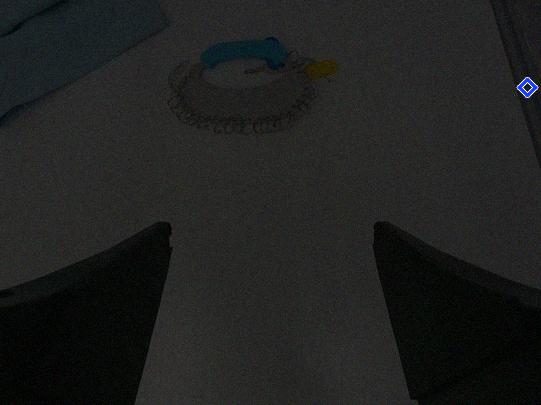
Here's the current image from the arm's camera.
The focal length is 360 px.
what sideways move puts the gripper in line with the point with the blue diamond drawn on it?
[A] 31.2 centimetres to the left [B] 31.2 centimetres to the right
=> [B] 31.2 centimetres to the right
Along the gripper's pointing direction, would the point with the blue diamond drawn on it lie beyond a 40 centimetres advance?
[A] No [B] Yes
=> [A] No
